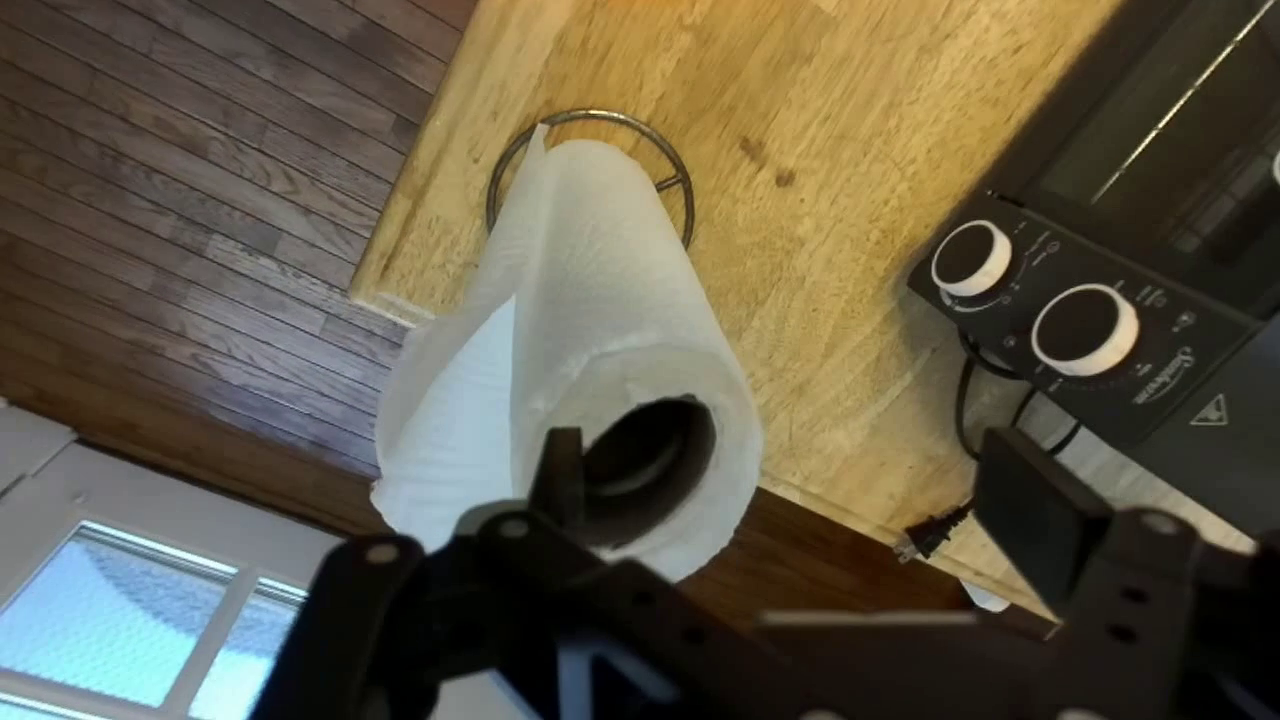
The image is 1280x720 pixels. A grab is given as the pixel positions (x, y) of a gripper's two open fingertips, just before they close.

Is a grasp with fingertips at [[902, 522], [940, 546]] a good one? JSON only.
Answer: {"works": true}

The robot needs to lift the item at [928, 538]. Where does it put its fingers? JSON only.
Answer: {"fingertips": [[890, 524], [951, 545]]}

